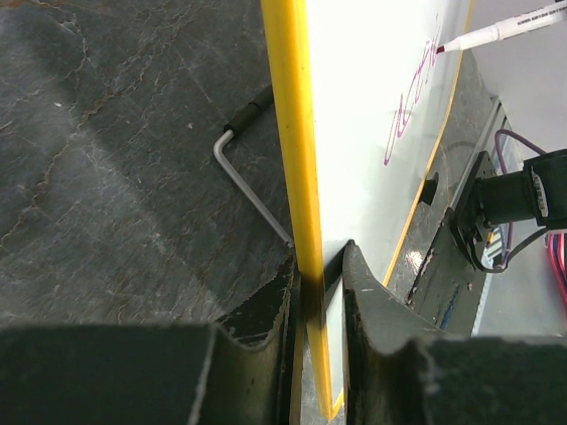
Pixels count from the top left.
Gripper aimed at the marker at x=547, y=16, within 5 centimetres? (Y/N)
N
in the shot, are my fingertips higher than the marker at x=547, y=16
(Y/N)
N
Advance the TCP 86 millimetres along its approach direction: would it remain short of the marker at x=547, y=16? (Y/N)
Y
